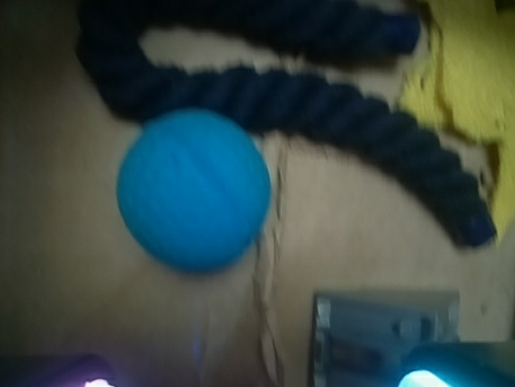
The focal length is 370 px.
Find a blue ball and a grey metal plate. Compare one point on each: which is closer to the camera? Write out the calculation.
Blue ball: pixel (194, 190), depth ≈ 11.4 cm
Grey metal plate: pixel (385, 350), depth ≈ 14.9 cm
Compare the depths: 11.4 < 14.9
Closer to the camera: blue ball
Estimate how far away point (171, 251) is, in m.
0.121
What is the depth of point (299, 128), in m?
0.150
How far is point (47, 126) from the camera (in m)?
0.147
